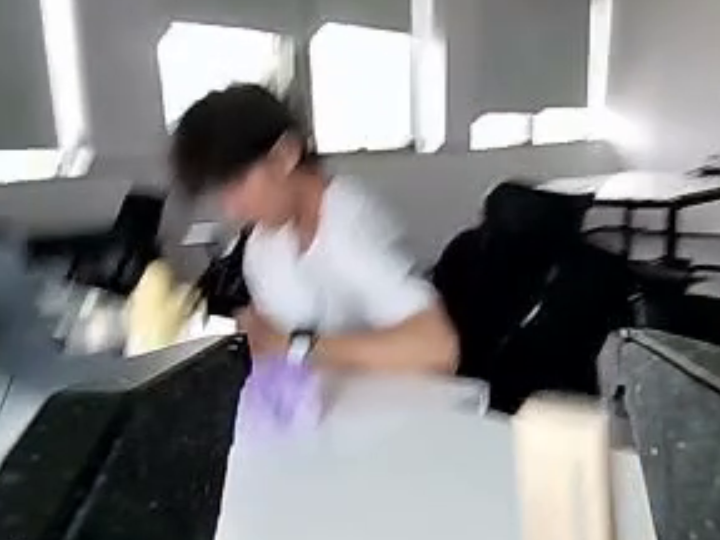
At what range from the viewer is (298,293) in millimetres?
1099

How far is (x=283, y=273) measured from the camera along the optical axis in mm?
1103

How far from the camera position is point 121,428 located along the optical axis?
0.068 metres

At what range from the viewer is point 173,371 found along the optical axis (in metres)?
0.081
